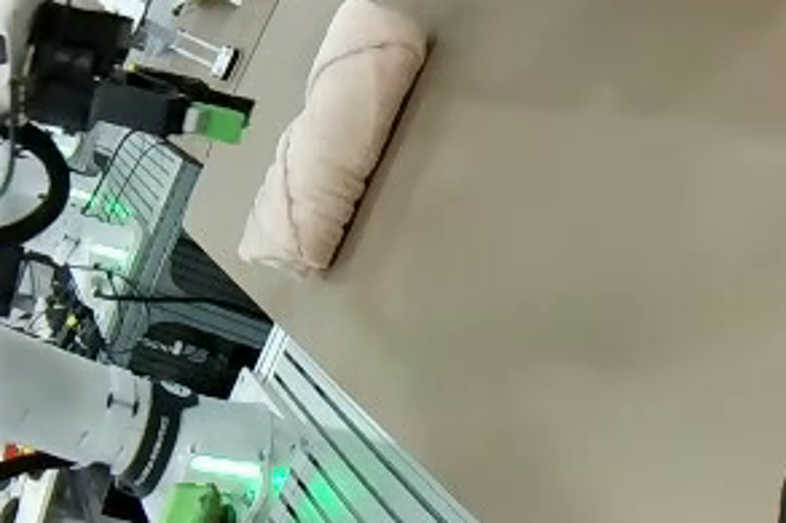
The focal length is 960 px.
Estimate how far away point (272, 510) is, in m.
1.020
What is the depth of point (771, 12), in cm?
43.9
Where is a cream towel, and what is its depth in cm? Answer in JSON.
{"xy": [368, 60], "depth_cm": 68.9}
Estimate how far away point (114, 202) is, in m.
2.374
